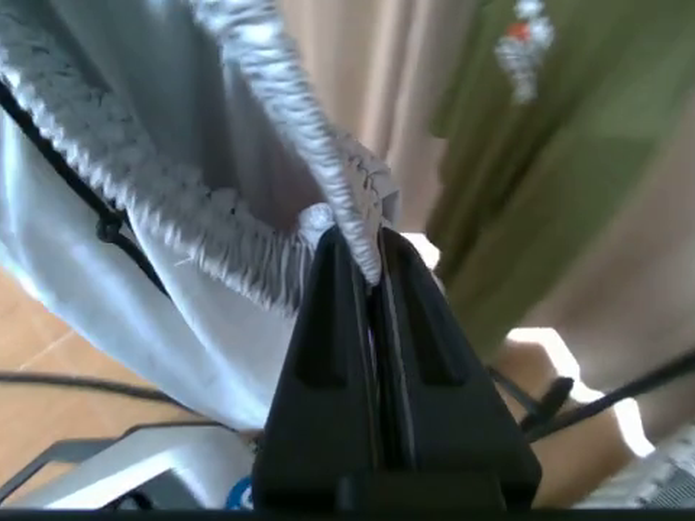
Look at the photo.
Operator: Find the depth of the point at (440, 80). (in cm) Number only.
Robot: 75.4
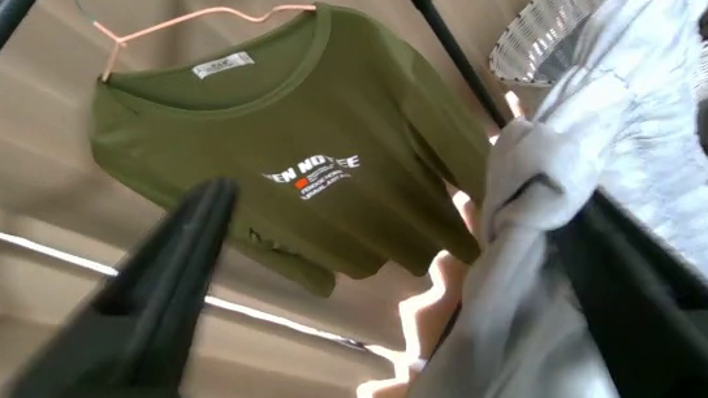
Operator: Find the depth of the point at (43, 143). (in cm) Number only.
Robot: 48.9
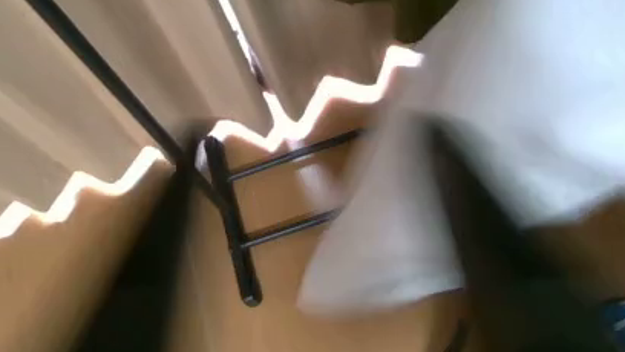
Operator: Find the depth of the point at (301, 340). (in cm) Number only.
Robot: 102.6
